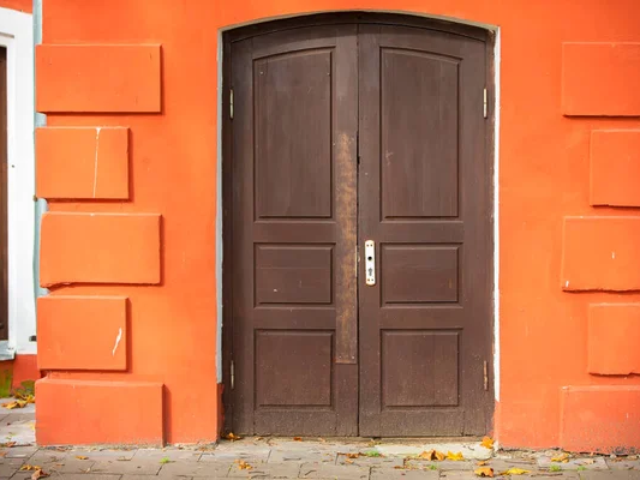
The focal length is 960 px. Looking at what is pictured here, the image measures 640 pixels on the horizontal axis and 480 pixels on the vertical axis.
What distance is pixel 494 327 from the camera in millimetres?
5785

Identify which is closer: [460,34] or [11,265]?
[460,34]

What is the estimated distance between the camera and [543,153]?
5605 mm

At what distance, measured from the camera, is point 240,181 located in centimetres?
586

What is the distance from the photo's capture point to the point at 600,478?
17.2 feet

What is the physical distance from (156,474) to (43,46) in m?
2.59

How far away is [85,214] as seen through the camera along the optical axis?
226 inches

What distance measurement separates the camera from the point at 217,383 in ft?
19.1

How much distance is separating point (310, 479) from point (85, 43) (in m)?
2.87

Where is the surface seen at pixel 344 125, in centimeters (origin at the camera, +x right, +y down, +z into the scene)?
(15, -69, 579)

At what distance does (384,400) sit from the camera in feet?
19.3

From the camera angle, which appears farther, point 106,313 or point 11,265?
point 11,265

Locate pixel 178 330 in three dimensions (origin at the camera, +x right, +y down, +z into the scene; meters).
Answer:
(-0.85, 0.54, 5.77)

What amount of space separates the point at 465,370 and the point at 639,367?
102 cm

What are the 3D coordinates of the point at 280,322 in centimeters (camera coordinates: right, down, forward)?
(-24, 50, 588)

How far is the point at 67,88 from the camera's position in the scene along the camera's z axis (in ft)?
18.7

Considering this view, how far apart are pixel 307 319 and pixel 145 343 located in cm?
99

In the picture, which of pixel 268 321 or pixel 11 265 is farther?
pixel 11 265

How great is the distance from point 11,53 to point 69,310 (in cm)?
238

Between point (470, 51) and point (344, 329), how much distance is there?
6.06ft

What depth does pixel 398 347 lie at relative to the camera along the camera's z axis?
5.85 meters
